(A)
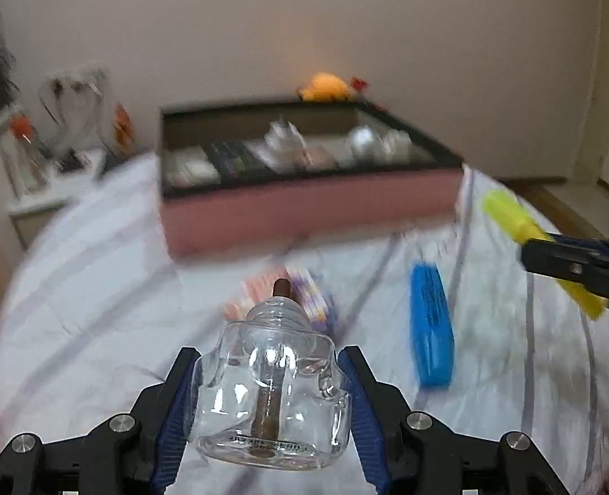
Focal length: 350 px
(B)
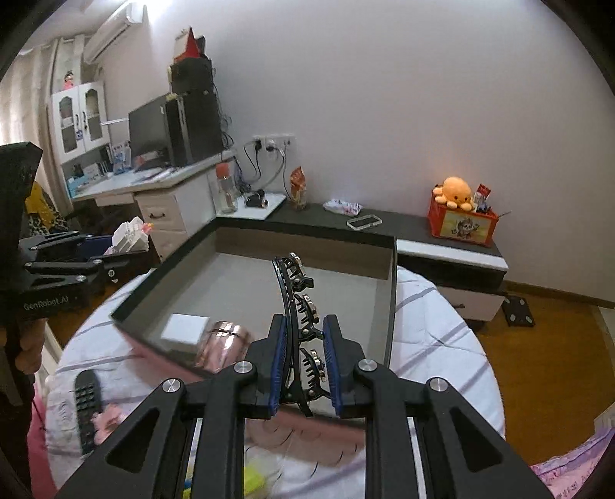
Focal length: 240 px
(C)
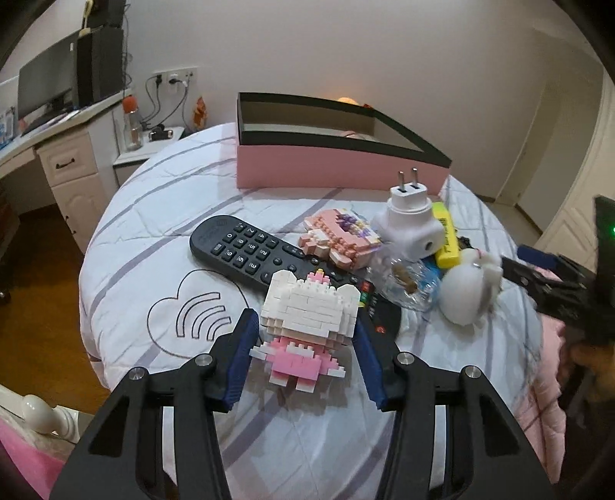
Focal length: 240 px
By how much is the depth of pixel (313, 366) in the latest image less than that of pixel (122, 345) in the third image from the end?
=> 3.3 in
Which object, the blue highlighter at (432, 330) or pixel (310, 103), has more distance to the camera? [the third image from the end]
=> pixel (310, 103)
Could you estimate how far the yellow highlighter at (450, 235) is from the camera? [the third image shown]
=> 7.2 in
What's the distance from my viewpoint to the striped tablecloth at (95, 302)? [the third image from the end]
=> 8.0 in
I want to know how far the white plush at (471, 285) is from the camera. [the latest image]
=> 5.1 in
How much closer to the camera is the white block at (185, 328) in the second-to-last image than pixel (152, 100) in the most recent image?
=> 26.0 in
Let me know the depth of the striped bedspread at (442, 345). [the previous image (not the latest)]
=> 8.4 in
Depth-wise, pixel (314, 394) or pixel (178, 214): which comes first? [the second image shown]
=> pixel (314, 394)
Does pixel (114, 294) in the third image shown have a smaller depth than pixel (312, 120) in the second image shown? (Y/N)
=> Y
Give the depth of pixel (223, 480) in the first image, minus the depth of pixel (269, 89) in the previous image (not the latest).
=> -33.6 in
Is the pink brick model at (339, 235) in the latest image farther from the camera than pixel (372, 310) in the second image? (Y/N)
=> N
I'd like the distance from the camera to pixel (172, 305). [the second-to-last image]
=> 11.2 in
